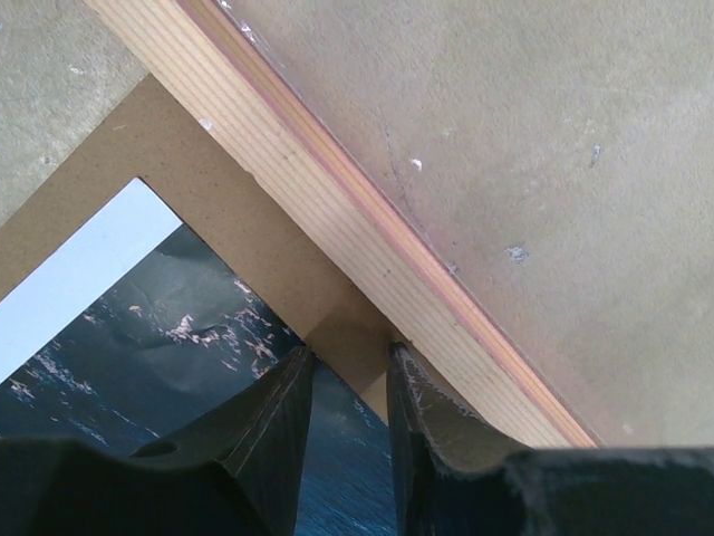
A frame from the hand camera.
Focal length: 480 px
camera-to-point at 99,254 distance: 138 mm.
the point at 302,198 camera depth: 120 mm.
estimated 3D distance, the point at 335,221 to the point at 588,190: 80 mm.
the point at 335,221 depth (from camera): 122 mm.
